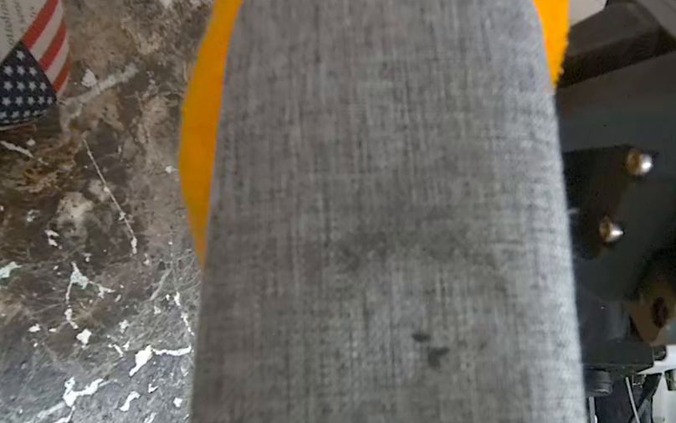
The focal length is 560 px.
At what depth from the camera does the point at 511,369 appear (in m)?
0.08

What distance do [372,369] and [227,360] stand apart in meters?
0.02

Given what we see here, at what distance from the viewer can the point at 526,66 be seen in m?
0.09

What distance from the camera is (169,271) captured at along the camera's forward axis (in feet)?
0.82

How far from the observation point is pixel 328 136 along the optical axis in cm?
8.9

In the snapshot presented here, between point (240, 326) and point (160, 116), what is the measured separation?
20.0cm

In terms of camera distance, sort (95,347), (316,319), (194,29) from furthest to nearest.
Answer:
1. (194,29)
2. (95,347)
3. (316,319)

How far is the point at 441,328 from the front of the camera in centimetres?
7.8

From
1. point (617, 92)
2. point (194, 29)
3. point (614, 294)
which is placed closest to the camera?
point (617, 92)

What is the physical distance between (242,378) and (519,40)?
0.07 m

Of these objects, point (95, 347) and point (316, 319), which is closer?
point (316, 319)

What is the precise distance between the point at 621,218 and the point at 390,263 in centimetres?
9.5

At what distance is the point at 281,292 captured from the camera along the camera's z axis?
0.08 m

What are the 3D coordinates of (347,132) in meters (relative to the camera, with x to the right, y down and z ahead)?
(0.002, -0.011, 0.089)

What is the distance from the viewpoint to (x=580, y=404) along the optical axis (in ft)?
0.26

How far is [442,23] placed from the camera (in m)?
0.10

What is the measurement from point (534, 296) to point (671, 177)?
8.2 centimetres

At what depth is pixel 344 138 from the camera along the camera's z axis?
0.09 metres

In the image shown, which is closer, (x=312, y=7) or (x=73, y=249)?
(x=312, y=7)

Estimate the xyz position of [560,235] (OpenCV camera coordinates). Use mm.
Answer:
(35, 4, 85)

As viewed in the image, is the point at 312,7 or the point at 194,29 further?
the point at 194,29

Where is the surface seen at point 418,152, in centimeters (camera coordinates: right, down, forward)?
(1.3, -0.8, 8.7)

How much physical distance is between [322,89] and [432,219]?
27mm
